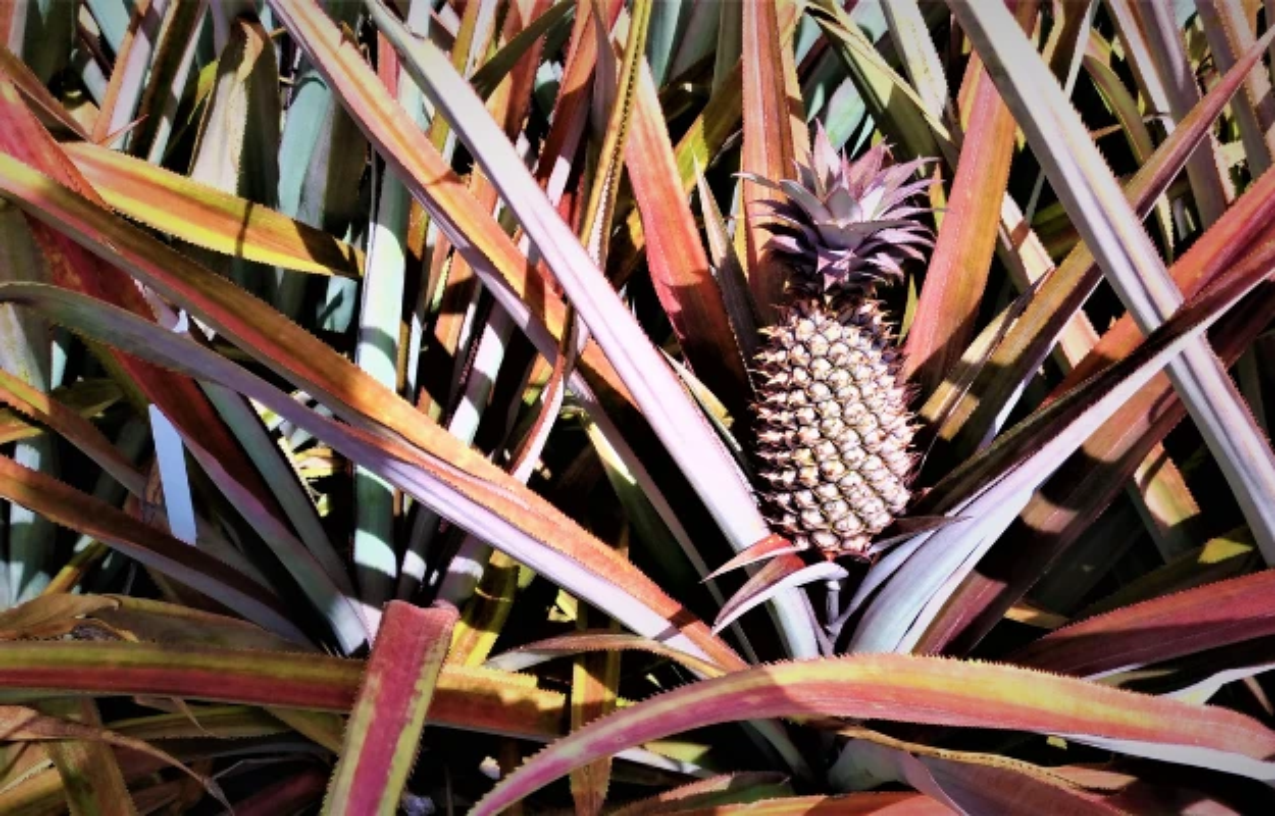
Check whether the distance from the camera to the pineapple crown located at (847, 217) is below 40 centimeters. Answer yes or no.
no
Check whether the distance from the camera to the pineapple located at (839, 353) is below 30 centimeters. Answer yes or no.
no
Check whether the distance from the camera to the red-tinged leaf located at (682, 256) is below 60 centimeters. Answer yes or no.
no
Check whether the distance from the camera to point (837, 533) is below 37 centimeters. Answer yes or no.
no
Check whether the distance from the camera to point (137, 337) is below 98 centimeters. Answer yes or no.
yes
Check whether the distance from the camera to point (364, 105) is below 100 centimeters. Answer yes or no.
yes
